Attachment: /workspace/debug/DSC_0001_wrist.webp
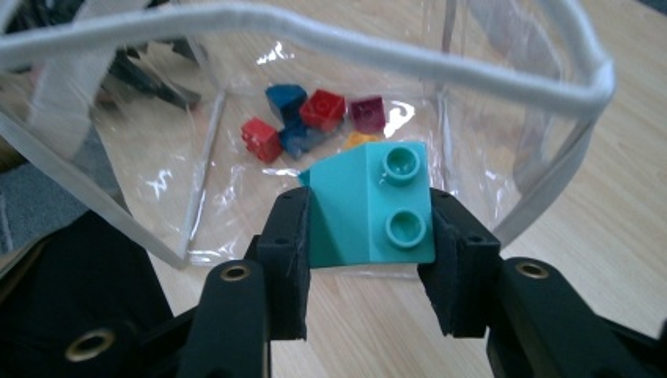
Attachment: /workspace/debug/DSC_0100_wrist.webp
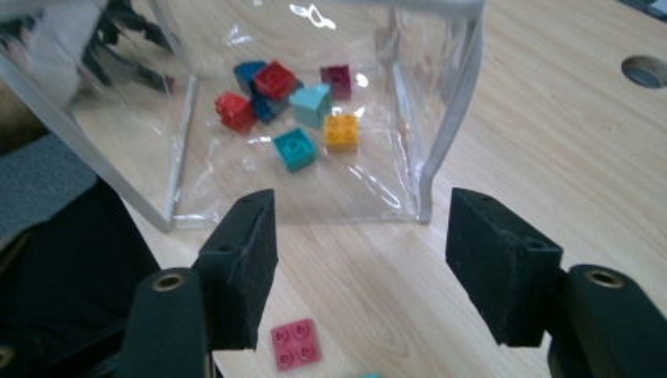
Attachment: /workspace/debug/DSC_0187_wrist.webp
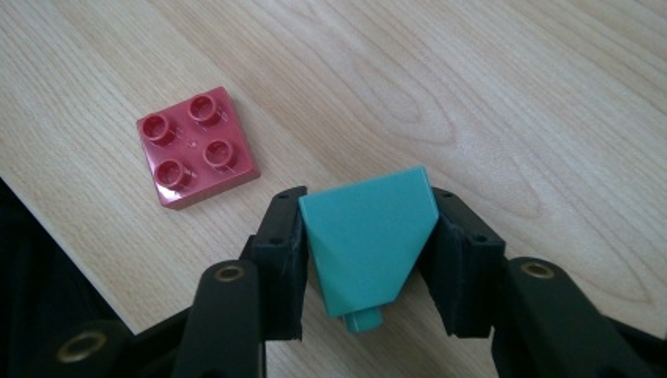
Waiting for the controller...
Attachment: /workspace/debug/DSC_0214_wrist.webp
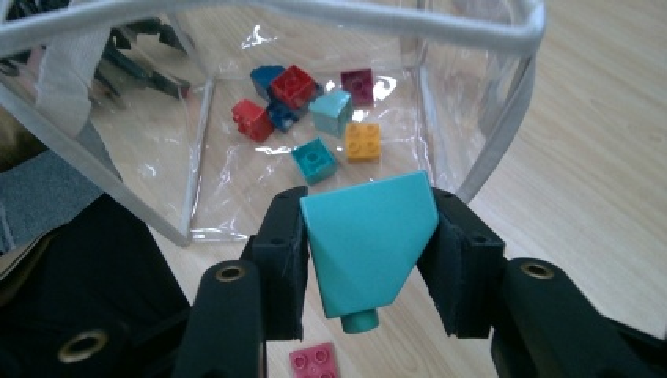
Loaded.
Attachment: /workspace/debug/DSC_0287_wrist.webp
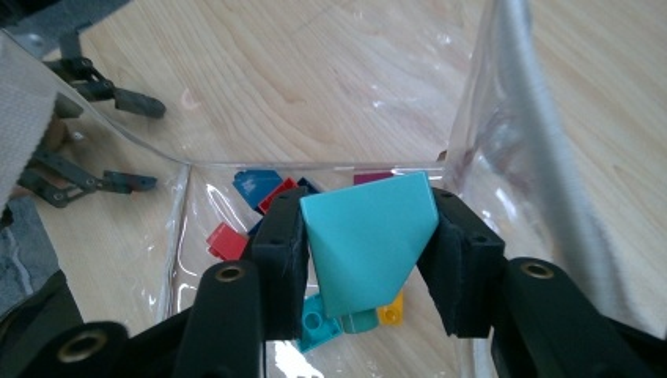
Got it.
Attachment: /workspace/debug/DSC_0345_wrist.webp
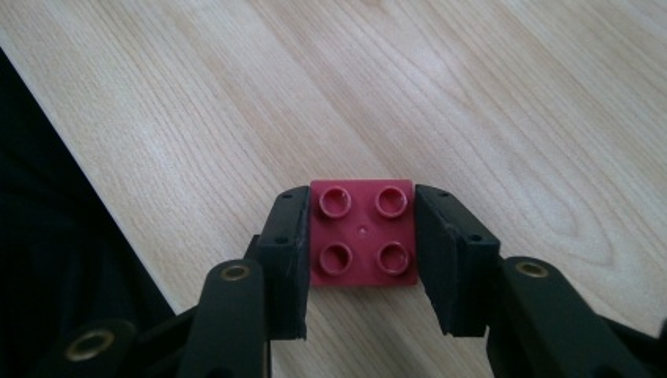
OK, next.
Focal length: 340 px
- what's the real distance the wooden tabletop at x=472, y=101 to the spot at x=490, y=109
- 0.7 cm.
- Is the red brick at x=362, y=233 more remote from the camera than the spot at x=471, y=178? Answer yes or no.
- No.
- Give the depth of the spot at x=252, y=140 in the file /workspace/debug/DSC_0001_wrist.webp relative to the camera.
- 31.6 cm.
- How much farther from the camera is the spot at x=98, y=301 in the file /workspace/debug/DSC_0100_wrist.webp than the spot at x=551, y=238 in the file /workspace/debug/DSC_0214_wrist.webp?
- 9.3 cm.
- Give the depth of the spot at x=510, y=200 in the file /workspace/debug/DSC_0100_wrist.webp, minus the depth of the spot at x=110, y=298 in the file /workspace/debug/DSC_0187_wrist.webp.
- 20.0 cm.
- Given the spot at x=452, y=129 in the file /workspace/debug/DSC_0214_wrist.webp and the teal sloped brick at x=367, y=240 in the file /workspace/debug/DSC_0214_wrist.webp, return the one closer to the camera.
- The teal sloped brick at x=367, y=240 in the file /workspace/debug/DSC_0214_wrist.webp.
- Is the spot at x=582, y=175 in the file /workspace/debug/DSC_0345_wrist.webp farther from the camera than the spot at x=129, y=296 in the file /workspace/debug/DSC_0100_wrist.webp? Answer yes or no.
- No.
